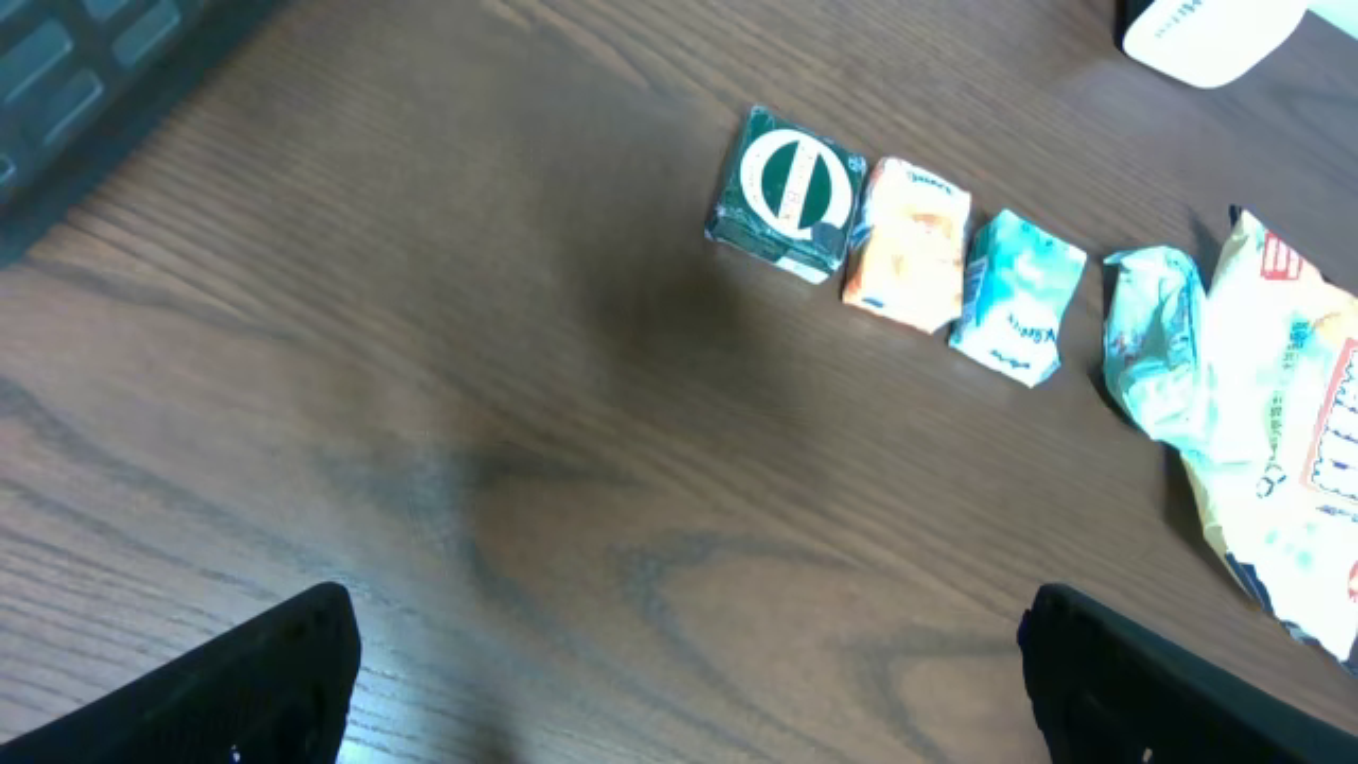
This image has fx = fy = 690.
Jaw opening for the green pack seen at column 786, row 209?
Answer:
approximately 6.3 cm
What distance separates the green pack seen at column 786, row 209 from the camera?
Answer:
approximately 30.9 cm
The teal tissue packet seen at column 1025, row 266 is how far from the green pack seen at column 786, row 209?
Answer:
approximately 12.4 cm
